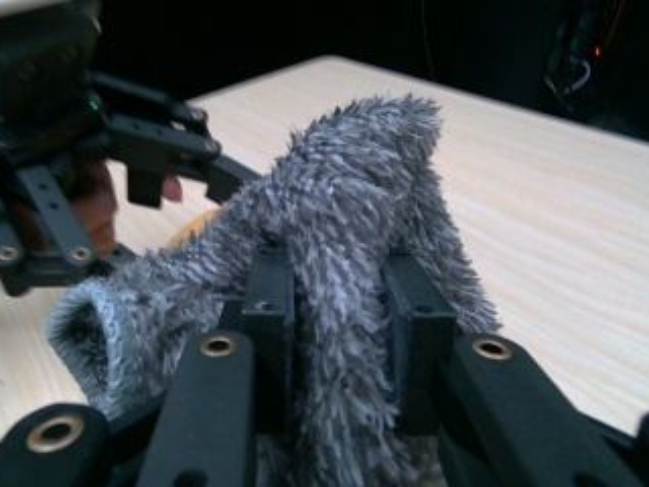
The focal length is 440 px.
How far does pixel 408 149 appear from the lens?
9.9 centimetres

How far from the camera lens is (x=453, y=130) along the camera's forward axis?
499 mm

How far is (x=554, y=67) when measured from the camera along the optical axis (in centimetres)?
150.4

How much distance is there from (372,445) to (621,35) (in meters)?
1.90

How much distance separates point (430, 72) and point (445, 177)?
124.9 centimetres

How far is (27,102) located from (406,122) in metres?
0.15

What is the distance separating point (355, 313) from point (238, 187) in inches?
5.39

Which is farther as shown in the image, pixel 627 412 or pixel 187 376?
pixel 627 412

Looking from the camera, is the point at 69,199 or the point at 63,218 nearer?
the point at 63,218

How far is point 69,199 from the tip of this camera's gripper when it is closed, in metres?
0.15

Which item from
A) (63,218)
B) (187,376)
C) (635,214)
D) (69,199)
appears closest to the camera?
(187,376)

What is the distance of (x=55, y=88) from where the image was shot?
0.567 feet

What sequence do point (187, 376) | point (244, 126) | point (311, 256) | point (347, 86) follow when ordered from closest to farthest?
point (187, 376) → point (311, 256) → point (244, 126) → point (347, 86)

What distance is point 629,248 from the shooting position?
34.1 centimetres

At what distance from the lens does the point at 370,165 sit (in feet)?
0.31

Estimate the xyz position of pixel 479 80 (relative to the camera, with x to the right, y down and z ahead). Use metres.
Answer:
(0.511, -0.543, 1.510)

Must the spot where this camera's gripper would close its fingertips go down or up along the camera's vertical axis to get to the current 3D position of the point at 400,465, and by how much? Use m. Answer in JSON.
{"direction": "down", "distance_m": 0.031}

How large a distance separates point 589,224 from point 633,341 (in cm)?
11.8

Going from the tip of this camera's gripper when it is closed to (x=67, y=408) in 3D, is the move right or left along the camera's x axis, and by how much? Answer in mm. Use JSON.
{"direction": "left", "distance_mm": 33}

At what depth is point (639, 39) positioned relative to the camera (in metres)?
1.49

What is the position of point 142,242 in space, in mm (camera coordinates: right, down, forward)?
(-152, -1, 357)

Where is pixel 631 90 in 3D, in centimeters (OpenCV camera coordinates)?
(101.4, -50.9, 155.0)

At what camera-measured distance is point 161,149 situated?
19.6 cm

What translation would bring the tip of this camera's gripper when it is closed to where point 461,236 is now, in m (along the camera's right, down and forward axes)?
(0.107, -0.012, 0.243)

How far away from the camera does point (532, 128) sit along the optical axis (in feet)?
1.64

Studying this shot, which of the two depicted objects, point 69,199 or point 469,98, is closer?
point 69,199
